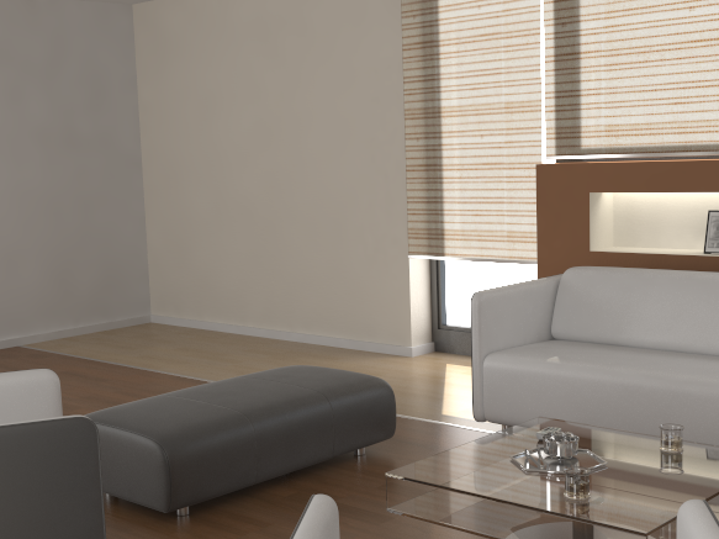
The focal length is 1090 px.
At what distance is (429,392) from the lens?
5.95 meters

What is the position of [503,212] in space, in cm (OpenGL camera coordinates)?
(83, 33, -639)

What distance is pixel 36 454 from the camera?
284 cm

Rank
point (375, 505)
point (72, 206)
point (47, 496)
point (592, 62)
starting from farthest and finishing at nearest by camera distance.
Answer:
1. point (72, 206)
2. point (592, 62)
3. point (375, 505)
4. point (47, 496)

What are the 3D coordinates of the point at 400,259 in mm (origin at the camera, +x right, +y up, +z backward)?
(255, 62, -6964)

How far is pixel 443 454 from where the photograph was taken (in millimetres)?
3705

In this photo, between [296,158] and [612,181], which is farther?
[296,158]

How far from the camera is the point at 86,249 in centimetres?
828

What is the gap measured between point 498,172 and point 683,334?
177 cm

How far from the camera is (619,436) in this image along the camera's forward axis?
388 cm

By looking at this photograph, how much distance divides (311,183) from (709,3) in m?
2.90

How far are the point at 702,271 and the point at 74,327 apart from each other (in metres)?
4.89

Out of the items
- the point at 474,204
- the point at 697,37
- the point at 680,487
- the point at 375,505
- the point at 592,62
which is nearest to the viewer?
the point at 680,487

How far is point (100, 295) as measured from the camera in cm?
839

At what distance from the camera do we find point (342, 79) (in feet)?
23.4

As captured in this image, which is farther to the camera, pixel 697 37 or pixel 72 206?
pixel 72 206

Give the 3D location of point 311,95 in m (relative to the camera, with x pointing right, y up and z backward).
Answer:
(-0.32, 1.16, -7.33)

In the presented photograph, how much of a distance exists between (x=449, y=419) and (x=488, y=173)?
5.59ft

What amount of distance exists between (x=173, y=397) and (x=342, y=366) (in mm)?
2352

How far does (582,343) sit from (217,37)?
12.8ft

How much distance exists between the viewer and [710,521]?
6.46 ft

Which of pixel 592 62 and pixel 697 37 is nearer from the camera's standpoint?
pixel 697 37

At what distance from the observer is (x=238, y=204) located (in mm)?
7925
